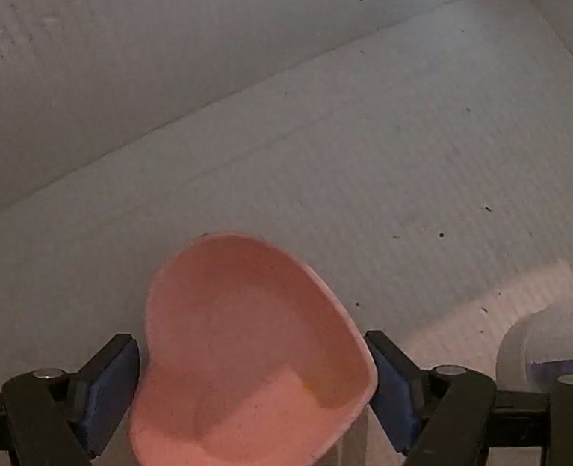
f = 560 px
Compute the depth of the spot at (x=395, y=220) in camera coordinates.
0.193 m
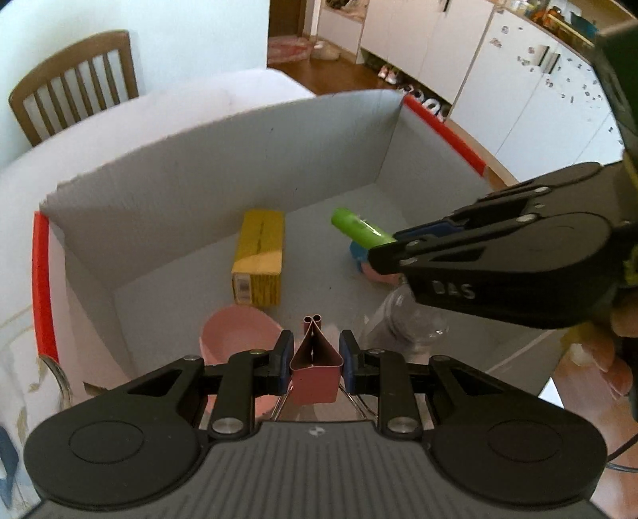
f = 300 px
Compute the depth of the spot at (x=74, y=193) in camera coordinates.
0.129 m
